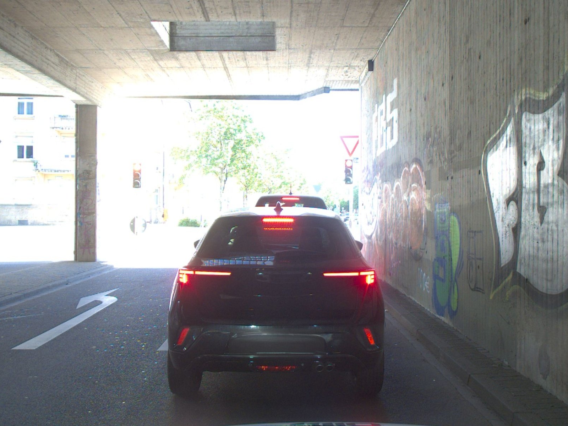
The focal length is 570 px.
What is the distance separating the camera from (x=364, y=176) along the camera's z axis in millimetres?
15221

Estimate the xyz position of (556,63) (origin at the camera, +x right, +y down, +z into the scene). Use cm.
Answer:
(221, -115, 457)

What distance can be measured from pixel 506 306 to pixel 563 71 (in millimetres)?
2259

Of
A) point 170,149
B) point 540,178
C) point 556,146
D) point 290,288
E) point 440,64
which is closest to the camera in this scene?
point 290,288

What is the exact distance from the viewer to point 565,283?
14.5 ft

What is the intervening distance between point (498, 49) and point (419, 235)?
12.6 ft

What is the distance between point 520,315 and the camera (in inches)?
207

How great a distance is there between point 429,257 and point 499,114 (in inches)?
125

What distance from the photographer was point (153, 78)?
15111 millimetres

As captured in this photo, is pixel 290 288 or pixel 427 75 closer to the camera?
pixel 290 288

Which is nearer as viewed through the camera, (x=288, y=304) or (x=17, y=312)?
(x=288, y=304)

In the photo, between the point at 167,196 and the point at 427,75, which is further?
the point at 167,196

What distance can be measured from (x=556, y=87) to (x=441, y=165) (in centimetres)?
334

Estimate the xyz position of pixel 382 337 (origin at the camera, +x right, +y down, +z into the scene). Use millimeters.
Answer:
(750, 901, 4346)

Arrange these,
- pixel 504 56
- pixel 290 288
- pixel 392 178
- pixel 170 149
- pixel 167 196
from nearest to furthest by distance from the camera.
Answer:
pixel 290 288 < pixel 504 56 < pixel 392 178 < pixel 170 149 < pixel 167 196

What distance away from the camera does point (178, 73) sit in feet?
47.9

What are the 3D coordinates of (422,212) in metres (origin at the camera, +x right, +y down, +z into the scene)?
(2.18, -0.02, 8.98)

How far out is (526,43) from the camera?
5.16 meters

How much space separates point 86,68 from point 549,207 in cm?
1217

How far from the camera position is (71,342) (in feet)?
22.0

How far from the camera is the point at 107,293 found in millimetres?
10445

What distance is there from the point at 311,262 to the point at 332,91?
1301 cm

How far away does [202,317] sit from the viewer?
4.36 metres
